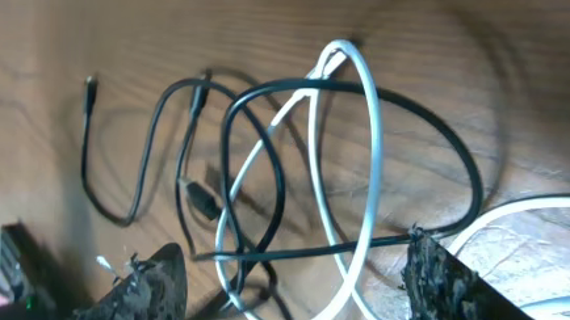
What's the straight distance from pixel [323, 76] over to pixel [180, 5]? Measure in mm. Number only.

133

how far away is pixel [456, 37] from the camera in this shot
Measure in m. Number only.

0.146

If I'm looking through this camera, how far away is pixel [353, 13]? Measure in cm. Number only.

17.6

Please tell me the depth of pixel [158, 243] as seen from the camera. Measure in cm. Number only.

30.2

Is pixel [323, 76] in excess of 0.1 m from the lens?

Yes.

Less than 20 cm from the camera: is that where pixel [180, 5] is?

No.

